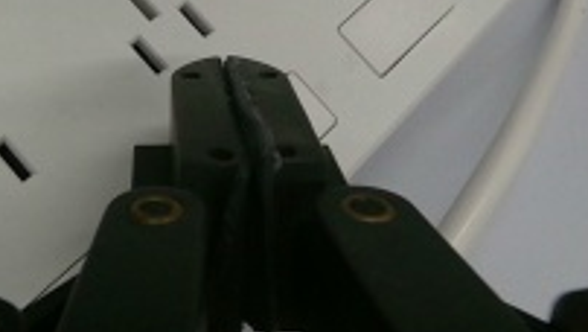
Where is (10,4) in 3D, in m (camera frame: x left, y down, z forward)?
(0.051, -0.029, 0.106)

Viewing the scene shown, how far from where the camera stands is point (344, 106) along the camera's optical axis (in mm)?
129

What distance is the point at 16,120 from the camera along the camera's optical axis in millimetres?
102

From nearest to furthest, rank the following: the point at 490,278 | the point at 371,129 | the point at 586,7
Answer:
the point at 371,129 → the point at 490,278 → the point at 586,7

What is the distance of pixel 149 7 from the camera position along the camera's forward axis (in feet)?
0.385

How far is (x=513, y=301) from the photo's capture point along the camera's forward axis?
164mm

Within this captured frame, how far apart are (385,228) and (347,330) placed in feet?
0.039

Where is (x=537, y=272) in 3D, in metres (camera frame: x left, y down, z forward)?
(-0.058, 0.025, 0.169)

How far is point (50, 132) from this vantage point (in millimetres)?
104

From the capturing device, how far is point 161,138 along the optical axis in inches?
4.32

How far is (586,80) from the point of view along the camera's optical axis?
7.62 inches

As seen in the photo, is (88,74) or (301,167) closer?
(301,167)

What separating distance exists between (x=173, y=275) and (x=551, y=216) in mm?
135

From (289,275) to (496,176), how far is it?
0.077m

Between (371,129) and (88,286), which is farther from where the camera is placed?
(371,129)

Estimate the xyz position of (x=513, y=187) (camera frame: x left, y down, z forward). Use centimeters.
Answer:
(-5.5, 0.5, 17.4)

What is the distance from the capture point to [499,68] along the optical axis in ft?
0.597

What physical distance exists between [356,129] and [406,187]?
0.037 m

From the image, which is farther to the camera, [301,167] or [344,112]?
[344,112]

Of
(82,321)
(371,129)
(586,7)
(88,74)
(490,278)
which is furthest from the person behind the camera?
(586,7)

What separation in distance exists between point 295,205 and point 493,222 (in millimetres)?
99

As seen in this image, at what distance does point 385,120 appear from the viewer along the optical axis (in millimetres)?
132
